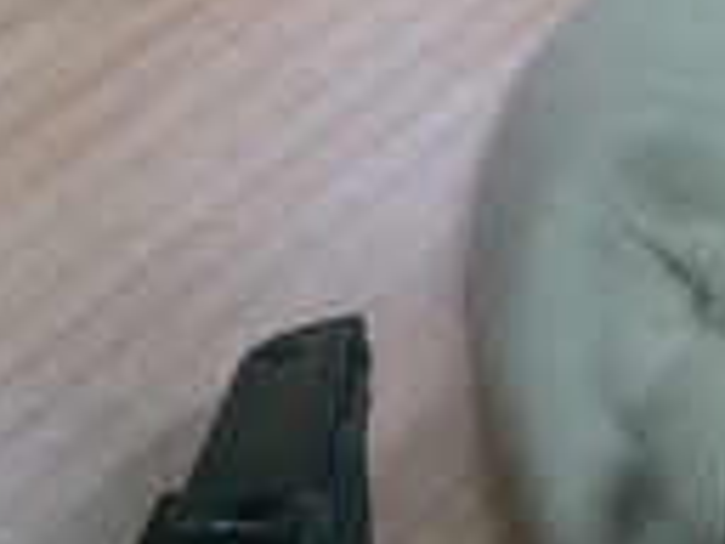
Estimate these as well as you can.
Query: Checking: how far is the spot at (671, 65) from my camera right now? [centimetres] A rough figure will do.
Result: Around 13 cm.
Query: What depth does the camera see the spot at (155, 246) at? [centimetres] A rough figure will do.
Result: I'd estimate 12 cm.
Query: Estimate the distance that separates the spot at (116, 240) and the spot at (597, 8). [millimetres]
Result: roughly 58 mm
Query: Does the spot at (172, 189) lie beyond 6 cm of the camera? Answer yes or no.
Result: Yes.
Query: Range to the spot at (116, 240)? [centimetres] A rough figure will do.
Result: Maybe 12 cm.
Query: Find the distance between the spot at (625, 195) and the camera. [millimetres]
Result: I'd estimate 122 mm.
